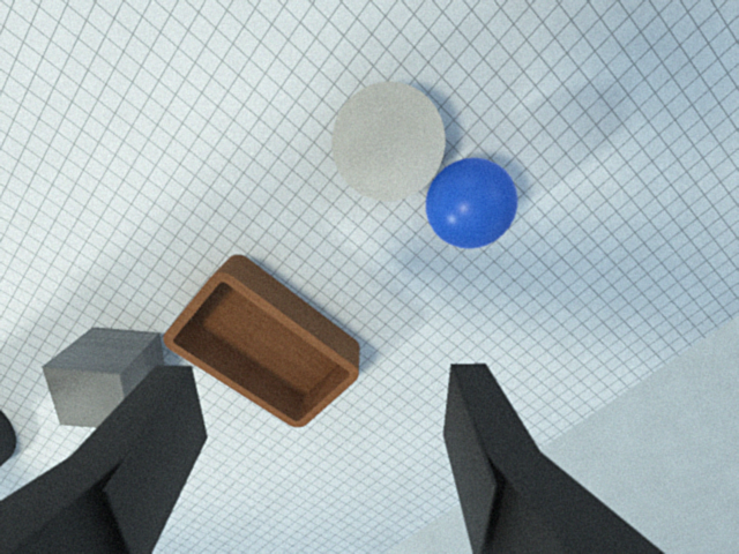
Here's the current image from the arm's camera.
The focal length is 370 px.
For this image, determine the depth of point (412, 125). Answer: 16.4 centimetres
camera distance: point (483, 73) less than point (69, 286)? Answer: yes
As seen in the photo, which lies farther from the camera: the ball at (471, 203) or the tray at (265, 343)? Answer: the tray
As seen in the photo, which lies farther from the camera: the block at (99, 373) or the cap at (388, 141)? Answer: the block
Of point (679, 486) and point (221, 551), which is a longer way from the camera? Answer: point (679, 486)
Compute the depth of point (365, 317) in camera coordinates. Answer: 23.1 centimetres
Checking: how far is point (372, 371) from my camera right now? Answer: 24.7 centimetres
